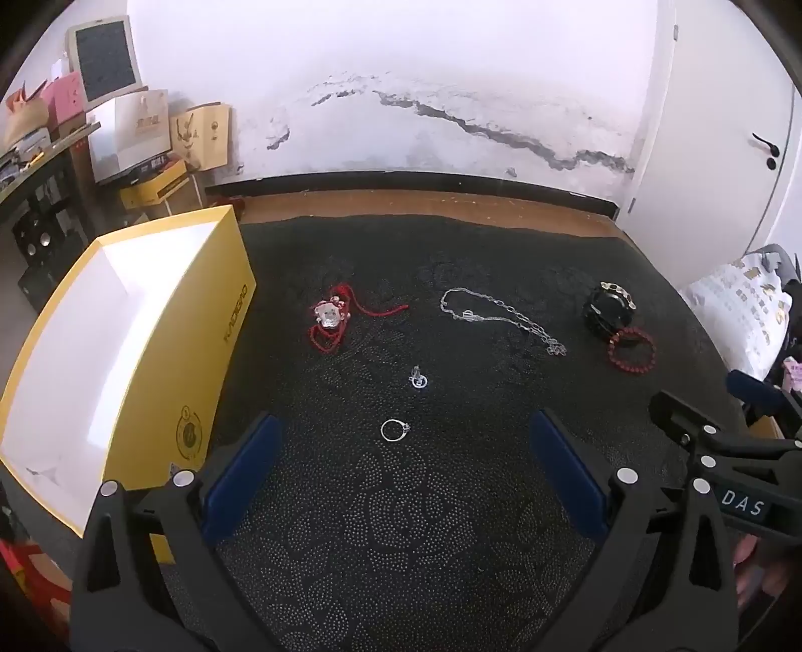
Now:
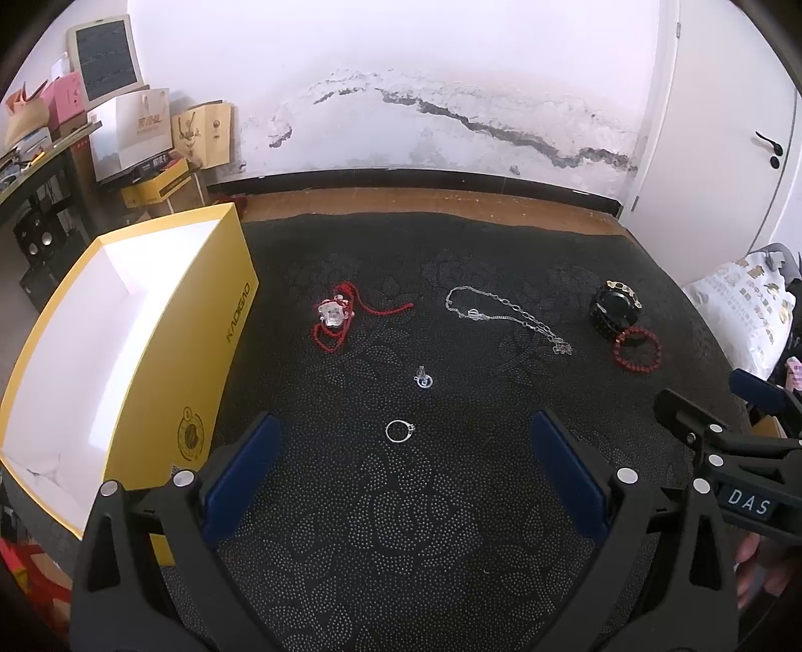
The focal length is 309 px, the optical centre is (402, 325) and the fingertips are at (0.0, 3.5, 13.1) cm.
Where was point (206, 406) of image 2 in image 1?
[204, 405]
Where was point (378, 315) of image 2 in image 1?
[373, 316]
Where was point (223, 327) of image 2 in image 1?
[221, 328]
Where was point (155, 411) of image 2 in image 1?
[155, 413]
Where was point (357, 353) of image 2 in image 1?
[353, 354]
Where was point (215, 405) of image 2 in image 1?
[213, 405]
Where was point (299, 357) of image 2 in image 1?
[296, 358]
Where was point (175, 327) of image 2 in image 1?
[174, 328]
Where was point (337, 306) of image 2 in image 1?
[333, 308]
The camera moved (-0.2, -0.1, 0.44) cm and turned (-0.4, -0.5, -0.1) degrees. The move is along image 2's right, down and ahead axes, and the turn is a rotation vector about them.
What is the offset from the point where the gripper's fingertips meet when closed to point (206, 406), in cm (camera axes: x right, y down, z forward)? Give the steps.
Match in image 1: (204, 405)
Lens distortion: too large to triangulate
Estimated depth ≈ 20.5 cm
Right of the camera ≈ -15.7 cm
Down from the camera ≈ 6.5 cm
Offset = (right, down, depth) − fingertips = (-15.7, 6.5, 20.5) − (0.0, 3.5, 13.1) = (-15.7, 3.0, 7.4) cm
Would the fingertips close on that exact spot? no
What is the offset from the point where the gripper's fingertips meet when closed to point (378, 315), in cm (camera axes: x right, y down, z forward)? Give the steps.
Match in image 1: (373, 316)
Lens distortion: small
With the camera's turn undone = (373, 316) rotated by (0.4, 0.5, 0.1) degrees = (376, 314)
Disparity in x = 376 − 378 = -2 px, too small to triangulate
Estimated depth ≈ 30.8 cm
Right of the camera = (x − centre x) × depth / focal length = (378 − 402) × 30.8 / 309 = -2.4 cm
Down from the camera = (y − centre y) × depth / focal length = (315 − 325) × 30.8 / 309 = -1.0 cm
Offset = (right, down, depth) − fingertips = (-2.4, -1.0, 30.8) − (0.0, 3.5, 13.1) = (-2.4, -4.5, 17.7) cm
Would the fingertips close on that exact spot? no
